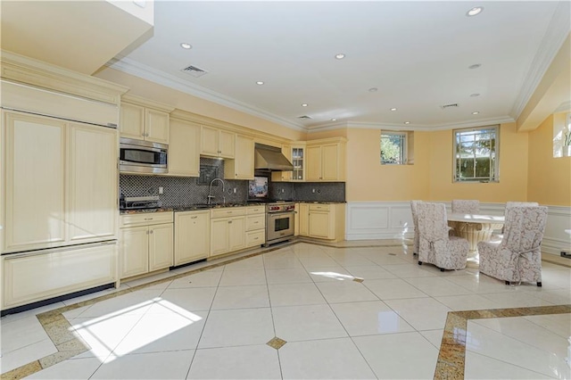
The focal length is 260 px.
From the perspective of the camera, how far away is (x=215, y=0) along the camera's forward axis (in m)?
2.30

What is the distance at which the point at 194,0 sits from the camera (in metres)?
2.30

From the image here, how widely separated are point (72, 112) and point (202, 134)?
1810 millimetres

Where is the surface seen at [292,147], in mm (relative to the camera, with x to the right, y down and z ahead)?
(164, -1038, 6484)

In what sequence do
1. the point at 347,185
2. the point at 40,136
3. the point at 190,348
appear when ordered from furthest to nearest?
the point at 347,185
the point at 40,136
the point at 190,348

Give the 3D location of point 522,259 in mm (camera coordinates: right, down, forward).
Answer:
(3016, 880, 3371)

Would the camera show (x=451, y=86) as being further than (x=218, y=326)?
Yes

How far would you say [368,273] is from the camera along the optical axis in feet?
12.4

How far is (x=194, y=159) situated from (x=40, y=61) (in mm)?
2061

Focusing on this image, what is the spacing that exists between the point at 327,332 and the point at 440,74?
3.67m

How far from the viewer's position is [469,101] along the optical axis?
4.79 meters

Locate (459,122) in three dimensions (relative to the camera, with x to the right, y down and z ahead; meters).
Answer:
(4.10, -1.59, 6.26)

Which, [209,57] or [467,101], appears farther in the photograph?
[467,101]

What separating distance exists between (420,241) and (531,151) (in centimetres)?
373

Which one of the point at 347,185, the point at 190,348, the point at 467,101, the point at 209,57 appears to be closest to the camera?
the point at 190,348

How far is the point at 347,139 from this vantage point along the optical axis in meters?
6.28

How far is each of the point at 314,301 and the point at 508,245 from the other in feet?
8.66

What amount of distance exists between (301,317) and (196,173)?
109 inches

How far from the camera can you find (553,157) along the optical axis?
5027 millimetres

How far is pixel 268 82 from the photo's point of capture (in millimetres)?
4059

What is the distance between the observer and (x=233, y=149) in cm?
493

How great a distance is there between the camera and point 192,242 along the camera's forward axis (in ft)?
13.1

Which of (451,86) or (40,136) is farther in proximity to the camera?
(451,86)
